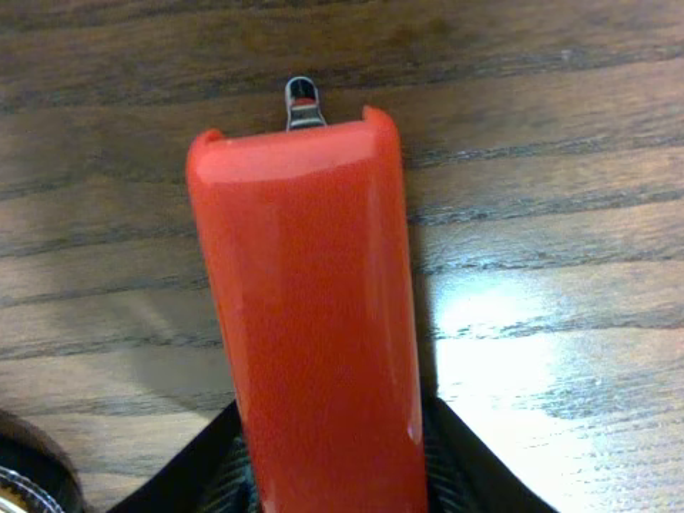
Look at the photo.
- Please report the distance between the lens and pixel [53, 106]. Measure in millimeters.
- Approx. 70 mm
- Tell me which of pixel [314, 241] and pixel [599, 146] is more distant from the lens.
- Pixel [599, 146]
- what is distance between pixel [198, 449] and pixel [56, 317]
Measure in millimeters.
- Approx. 41 mm
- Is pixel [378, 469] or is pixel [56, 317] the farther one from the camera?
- Pixel [56, 317]
